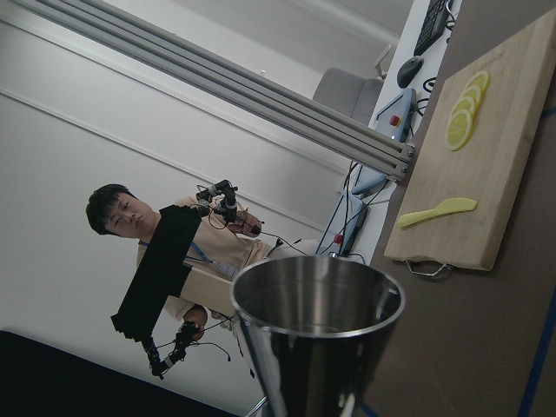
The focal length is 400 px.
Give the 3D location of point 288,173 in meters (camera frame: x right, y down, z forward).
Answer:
(0.071, -0.253, 2.733)

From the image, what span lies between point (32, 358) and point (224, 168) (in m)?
1.550

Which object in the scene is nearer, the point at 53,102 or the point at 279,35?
the point at 53,102

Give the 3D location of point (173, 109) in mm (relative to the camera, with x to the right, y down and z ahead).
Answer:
(-681, -659, 2619)

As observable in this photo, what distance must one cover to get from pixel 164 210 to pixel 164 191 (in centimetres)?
135.6

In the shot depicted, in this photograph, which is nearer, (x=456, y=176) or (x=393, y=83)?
(x=456, y=176)

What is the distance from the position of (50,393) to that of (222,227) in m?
1.406

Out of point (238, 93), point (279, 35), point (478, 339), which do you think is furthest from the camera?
point (279, 35)

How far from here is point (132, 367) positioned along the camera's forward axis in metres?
2.400

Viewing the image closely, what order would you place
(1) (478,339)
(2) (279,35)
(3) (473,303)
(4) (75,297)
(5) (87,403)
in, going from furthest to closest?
(2) (279,35)
(4) (75,297)
(5) (87,403)
(3) (473,303)
(1) (478,339)

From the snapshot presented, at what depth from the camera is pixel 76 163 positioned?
2476mm

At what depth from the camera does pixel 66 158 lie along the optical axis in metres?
2.470

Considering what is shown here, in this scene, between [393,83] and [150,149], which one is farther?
[150,149]

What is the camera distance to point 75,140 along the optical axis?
2.487m

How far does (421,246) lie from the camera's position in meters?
0.557

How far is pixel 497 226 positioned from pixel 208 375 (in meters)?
2.333

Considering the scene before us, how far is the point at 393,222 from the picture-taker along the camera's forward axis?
0.698m

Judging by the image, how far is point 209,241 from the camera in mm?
1789

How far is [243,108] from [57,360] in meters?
2.186

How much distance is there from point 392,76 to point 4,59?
2.349 m

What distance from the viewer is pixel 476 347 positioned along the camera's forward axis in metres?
0.409

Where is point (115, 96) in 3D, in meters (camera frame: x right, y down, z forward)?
(-1.033, -0.721, 2.555)

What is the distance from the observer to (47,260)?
2.387m
